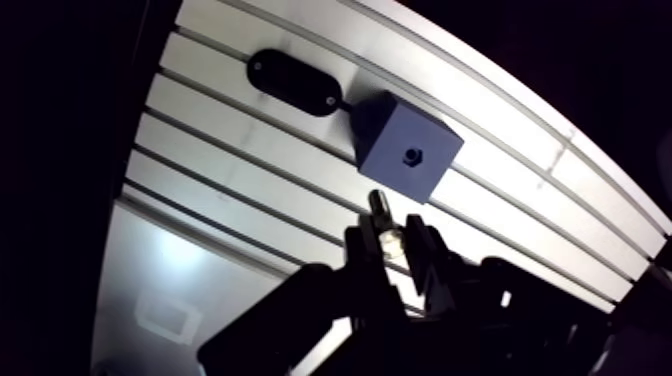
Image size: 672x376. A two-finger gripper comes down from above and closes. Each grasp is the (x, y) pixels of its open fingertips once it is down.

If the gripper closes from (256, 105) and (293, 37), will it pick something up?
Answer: Yes

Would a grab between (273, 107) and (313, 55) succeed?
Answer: Yes

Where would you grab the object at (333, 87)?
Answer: [[282, 109], [310, 54]]

